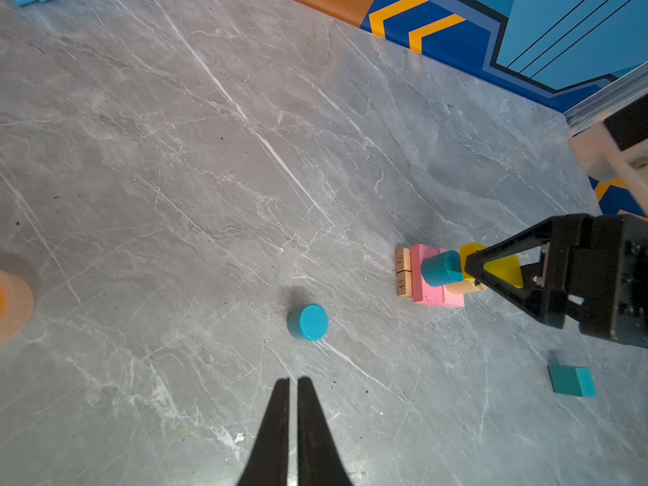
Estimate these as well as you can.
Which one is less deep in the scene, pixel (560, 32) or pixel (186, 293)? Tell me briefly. Of pixel (560, 32) and pixel (186, 293), the shallower in depth is pixel (186, 293).
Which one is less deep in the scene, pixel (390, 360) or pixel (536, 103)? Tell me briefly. Of pixel (390, 360) and pixel (536, 103), the shallower in depth is pixel (390, 360).
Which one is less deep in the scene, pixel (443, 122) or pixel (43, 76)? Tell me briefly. Of pixel (443, 122) and pixel (43, 76), the shallower in depth is pixel (43, 76).
